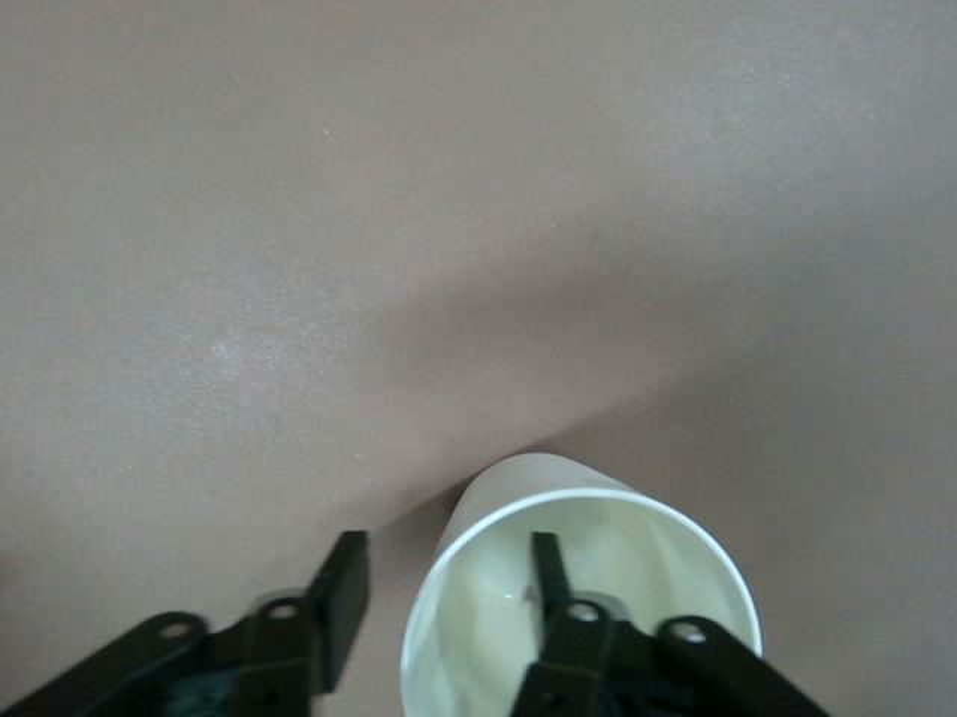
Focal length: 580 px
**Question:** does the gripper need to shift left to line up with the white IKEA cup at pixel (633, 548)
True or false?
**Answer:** False.

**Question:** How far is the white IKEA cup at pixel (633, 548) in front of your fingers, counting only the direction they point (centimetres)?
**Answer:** 2.2

